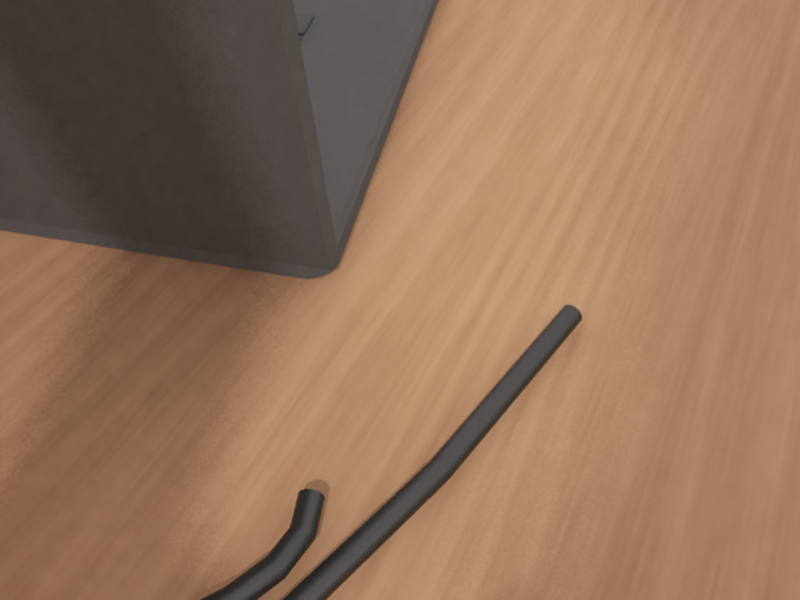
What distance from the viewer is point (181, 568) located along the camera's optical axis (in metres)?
0.178

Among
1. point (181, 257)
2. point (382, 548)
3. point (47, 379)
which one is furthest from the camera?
point (181, 257)

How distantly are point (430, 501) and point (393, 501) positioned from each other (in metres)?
0.012

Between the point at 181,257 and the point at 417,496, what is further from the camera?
the point at 181,257

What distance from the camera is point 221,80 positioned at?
173 mm

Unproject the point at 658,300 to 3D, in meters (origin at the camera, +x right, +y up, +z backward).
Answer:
(0.077, 0.000, -0.239)

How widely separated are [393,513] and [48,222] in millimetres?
141

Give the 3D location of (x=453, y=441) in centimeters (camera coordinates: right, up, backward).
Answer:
(1.3, -3.4, -19.5)

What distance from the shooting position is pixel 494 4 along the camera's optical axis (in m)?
0.370

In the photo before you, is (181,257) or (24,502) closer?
(24,502)

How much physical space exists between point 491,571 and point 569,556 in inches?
0.72

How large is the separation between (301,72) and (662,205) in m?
0.147

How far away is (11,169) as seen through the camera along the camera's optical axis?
221 mm

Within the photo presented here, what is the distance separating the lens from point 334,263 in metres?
0.241

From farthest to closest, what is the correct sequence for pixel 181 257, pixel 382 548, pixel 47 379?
pixel 181 257
pixel 47 379
pixel 382 548

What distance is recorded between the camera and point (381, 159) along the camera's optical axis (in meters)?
0.285

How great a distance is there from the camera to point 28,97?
192 millimetres

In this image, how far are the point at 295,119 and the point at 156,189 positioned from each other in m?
0.056

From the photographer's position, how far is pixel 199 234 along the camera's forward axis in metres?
0.231

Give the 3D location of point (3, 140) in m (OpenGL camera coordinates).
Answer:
(-0.104, 0.042, -0.210)

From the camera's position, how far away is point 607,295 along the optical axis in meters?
0.240

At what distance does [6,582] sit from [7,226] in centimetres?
11.9
